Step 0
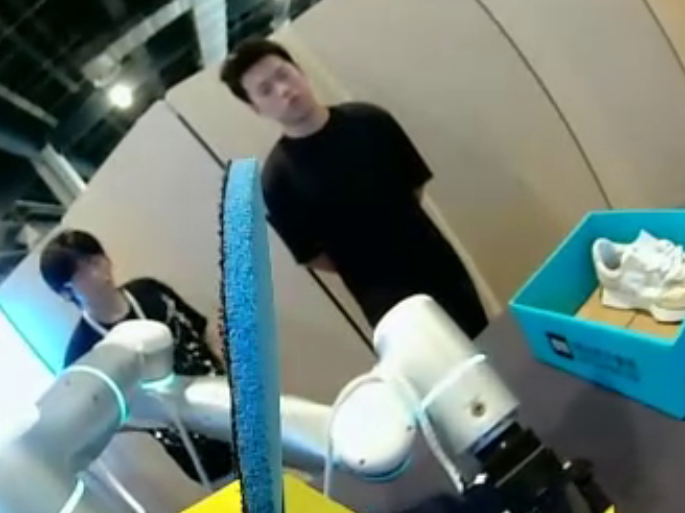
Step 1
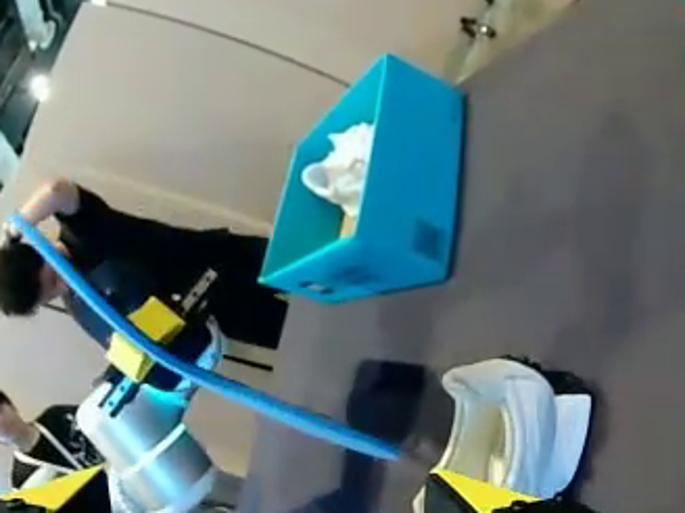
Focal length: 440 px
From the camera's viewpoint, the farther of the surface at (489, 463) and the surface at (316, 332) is the surface at (316, 332).
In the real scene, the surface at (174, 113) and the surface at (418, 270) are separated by 1.7 meters, point to point.
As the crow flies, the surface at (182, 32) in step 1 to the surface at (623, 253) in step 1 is 2.0 meters.
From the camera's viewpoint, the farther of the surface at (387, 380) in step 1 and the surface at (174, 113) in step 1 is the surface at (174, 113) in step 1.
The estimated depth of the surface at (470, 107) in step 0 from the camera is 1.9 meters.
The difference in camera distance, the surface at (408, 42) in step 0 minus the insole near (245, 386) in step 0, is 1.7 meters.
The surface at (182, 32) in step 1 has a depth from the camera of 1.8 meters.
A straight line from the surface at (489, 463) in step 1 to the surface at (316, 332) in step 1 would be 0.6 meters long.
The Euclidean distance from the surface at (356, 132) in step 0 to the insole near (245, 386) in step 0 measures 1.2 meters.
